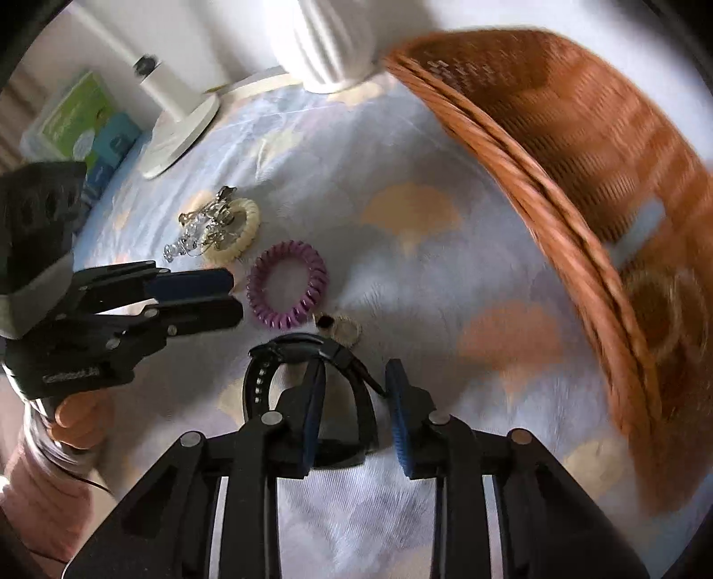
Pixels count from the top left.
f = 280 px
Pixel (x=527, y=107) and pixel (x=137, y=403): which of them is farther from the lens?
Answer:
pixel (x=137, y=403)
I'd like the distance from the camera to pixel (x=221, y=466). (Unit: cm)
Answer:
approximately 6.4 centimeters
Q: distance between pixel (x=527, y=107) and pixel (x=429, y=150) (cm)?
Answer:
approximately 9.1 centimeters
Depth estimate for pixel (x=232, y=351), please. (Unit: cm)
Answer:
approximately 15.3 centimeters
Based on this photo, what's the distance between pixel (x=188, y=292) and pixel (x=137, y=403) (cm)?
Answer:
approximately 13.2 centimeters
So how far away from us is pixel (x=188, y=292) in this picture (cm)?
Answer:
approximately 14.3 centimeters
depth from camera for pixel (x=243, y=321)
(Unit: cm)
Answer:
approximately 15.7 centimeters
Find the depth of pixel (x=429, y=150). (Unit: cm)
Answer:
approximately 15.7 centimeters
